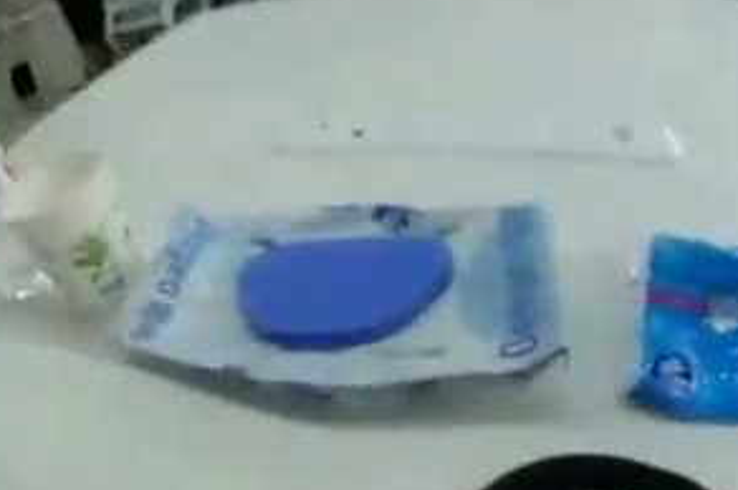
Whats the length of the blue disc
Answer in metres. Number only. 0.101
